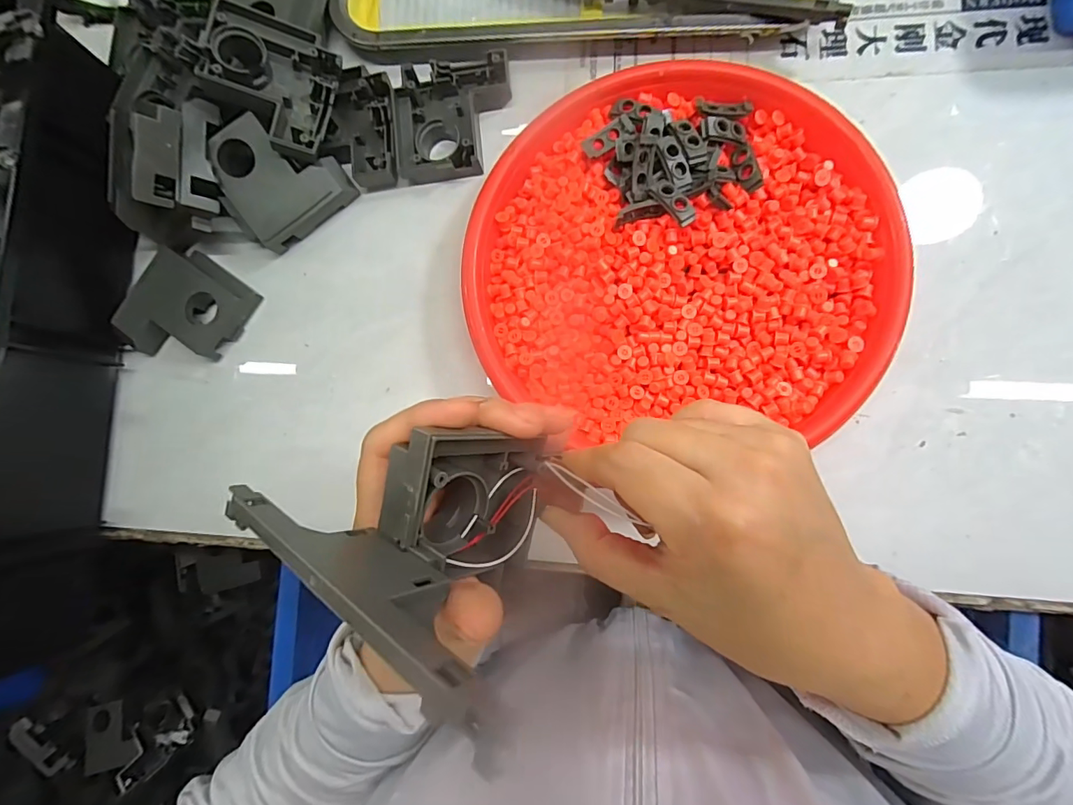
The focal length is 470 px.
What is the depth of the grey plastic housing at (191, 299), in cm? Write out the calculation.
Edges: (207, 256), (140, 352)
Real span ≈ 8.5 cm
Apparent span = √((207 − 140)² + (352 − 256)²) = 117 px
Distance = focal length × real span ÷ apparent span = 470 × 8.5 ÷ 117 = 34.1 cm
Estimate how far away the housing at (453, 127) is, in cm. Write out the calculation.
Edges: (442, 61), (442, 182)
Real span ≈ 8.4 cm
Apparent span = 182 − 61 = 121 px
Distance = focal length × real span ÷ apparent span = 470 × 8.4 ÷ 121 = 32.6 cm
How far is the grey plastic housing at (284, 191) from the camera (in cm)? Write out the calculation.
Edges: (233, 119), (315, 229)
Real span ≈ 9.4 cm
Apparent span = √((315 − 233)² + (229 − 119)²) = 137 px
Distance = focal length × real span ÷ apparent span = 470 × 9.4 ÷ 137 = 32.2 cm
